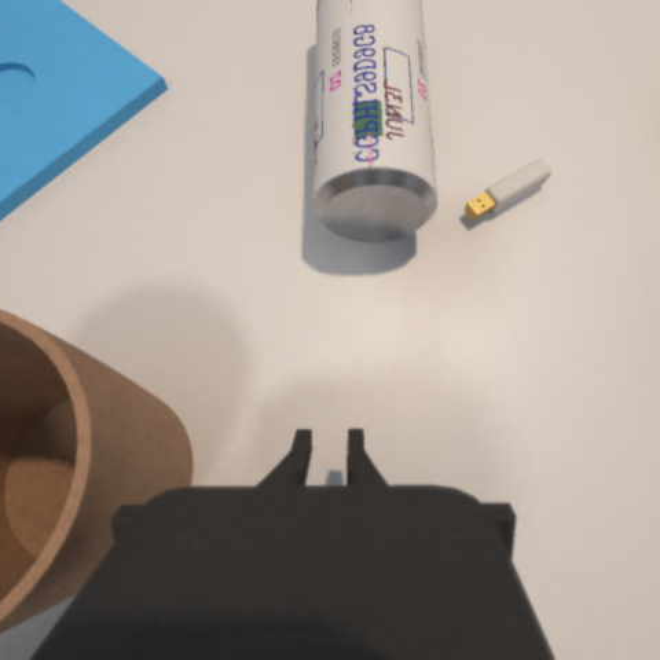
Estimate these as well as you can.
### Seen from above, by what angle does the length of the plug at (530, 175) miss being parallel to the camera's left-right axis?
32 deg.

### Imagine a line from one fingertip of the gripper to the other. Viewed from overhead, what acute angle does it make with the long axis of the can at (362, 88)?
89 deg.

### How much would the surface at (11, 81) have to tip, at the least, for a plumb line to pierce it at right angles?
0 deg.

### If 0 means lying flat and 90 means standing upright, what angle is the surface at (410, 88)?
33 deg.

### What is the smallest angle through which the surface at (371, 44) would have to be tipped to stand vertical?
87 deg.

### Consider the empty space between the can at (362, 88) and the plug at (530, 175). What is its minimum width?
1in.

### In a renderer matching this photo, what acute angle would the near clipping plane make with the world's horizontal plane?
18 deg.

